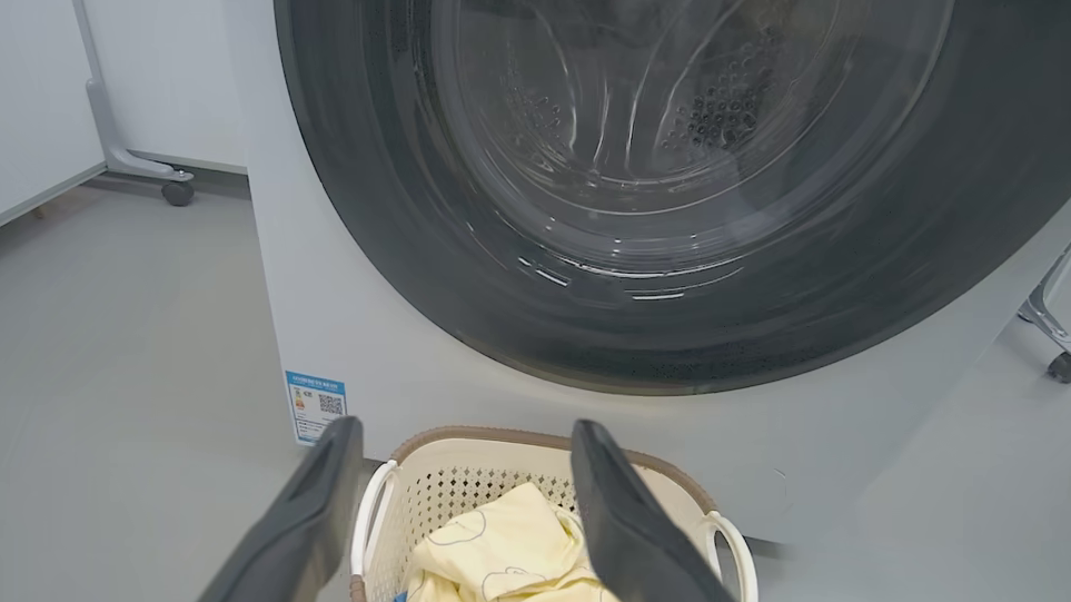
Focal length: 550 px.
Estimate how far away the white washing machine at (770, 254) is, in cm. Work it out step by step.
True size ≈ 57.2 cm
Edges: (263, 254), (1059, 254)
Size in pixels = 1059 - 263 = 796 px
Depth = focal length * true size / size in pixels = 550 * 57.2 / 796 = 39.5 cm
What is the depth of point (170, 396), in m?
0.705
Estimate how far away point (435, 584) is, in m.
0.466
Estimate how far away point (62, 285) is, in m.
0.888
